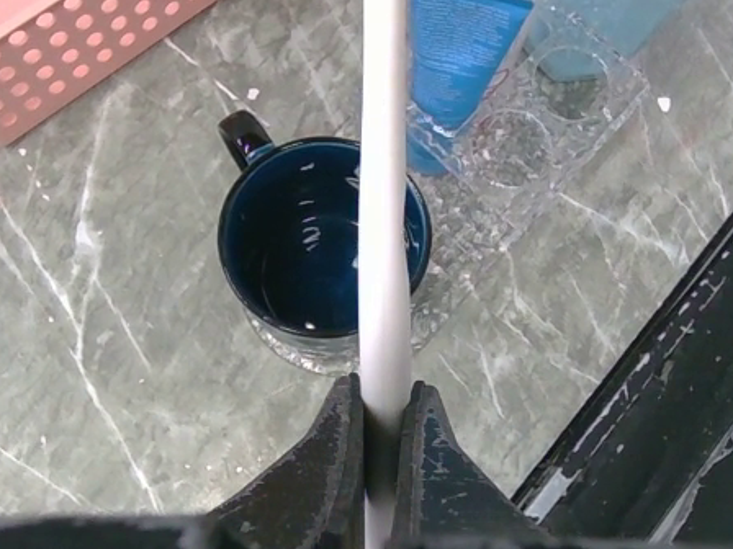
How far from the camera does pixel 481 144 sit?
40.6cm

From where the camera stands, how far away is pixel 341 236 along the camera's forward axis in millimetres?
374

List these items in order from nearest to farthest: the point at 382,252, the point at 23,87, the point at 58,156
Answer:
the point at 382,252 < the point at 23,87 < the point at 58,156

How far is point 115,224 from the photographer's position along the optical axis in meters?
0.394

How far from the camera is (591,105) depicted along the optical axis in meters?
0.415

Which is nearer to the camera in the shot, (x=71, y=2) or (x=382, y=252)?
(x=382, y=252)

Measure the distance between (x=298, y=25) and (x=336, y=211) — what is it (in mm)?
136

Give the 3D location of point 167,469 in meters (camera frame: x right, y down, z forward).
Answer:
(-0.100, 0.100, 0.363)

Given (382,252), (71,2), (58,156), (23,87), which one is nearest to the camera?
(382,252)

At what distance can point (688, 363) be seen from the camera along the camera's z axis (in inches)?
14.97

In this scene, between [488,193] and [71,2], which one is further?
[488,193]

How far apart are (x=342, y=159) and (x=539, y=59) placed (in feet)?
0.348

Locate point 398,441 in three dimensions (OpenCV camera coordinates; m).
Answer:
(0.005, 0.026, 0.109)

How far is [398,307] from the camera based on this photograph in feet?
0.392

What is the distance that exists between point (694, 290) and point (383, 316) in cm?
33.0

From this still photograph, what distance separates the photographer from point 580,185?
40.6 cm

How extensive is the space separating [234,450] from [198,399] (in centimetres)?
3.2

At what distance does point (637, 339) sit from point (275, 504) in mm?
348

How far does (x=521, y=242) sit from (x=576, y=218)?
0.121ft

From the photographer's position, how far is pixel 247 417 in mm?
370

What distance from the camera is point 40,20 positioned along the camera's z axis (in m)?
0.339

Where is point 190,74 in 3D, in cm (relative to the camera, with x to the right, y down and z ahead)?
(-9.9, -11.3, 41.7)

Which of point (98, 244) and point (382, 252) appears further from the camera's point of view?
point (98, 244)
